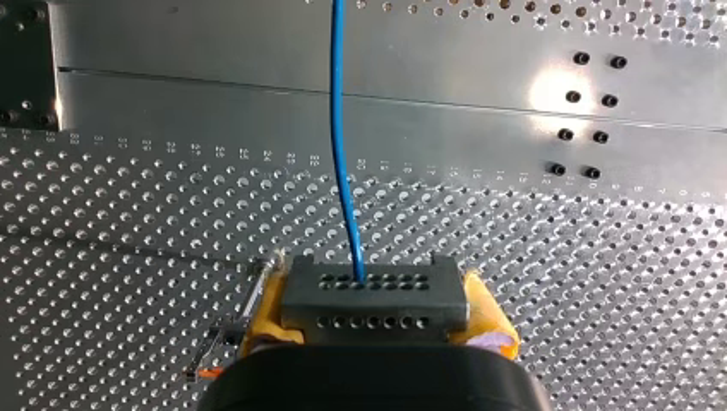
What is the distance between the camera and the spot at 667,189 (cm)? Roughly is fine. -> The depth is 45 cm.
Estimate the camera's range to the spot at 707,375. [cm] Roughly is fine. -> Around 51 cm.
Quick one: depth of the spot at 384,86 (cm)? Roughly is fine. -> 42 cm or so.
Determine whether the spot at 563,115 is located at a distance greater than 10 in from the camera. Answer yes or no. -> Yes
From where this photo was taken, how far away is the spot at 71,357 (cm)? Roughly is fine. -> That's 50 cm.
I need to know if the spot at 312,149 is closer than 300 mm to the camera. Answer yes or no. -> No
